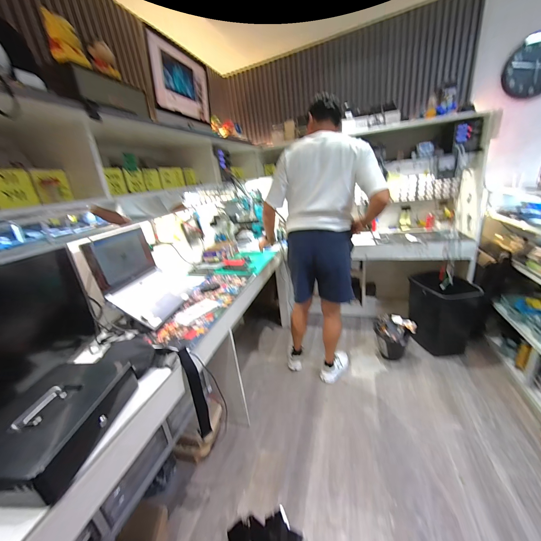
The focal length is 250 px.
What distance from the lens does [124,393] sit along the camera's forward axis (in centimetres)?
67.0

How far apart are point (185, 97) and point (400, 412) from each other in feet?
6.750

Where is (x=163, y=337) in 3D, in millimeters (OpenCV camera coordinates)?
(-408, 252, 932)

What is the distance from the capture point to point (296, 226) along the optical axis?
127.8cm

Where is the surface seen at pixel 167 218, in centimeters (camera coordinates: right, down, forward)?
(-57.0, -28.6, 136.1)

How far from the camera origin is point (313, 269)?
136.2 centimetres

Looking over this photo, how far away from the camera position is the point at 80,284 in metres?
0.906

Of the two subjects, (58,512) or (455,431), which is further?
(455,431)

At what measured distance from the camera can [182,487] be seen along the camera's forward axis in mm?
1156

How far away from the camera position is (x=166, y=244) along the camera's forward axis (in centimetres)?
136.5

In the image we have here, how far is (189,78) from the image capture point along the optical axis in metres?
1.340

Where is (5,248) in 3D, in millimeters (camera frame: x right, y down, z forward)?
(-2005, -165, 1860)

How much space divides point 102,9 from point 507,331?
281.5cm

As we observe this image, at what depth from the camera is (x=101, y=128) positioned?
3.378ft

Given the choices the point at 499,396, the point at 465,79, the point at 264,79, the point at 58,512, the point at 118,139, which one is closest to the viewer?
the point at 58,512

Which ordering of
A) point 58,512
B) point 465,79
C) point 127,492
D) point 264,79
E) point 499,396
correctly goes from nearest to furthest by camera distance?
1. point 58,512
2. point 127,492
3. point 499,396
4. point 465,79
5. point 264,79

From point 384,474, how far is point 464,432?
0.474 meters

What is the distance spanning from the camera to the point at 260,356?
73.99 inches

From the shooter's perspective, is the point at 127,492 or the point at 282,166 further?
the point at 282,166

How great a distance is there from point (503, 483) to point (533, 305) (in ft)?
3.529

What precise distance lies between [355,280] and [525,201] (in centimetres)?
129.3

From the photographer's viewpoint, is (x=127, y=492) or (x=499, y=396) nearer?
(x=127, y=492)

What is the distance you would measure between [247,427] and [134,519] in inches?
22.36
